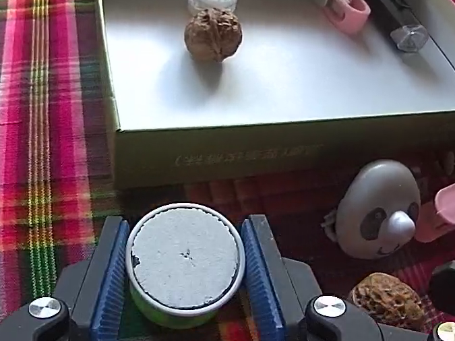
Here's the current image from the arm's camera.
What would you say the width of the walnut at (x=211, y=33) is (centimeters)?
about 2.7 cm
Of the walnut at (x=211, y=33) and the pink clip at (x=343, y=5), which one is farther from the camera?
the pink clip
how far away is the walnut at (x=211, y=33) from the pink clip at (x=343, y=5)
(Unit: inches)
about 4.1 in
